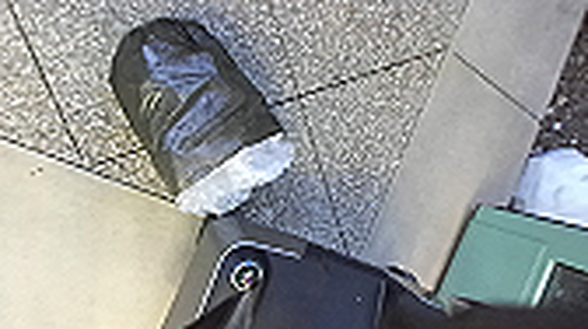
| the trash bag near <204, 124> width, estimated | 245 mm |
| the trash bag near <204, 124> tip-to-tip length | 424 mm |
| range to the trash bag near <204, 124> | 601 mm |
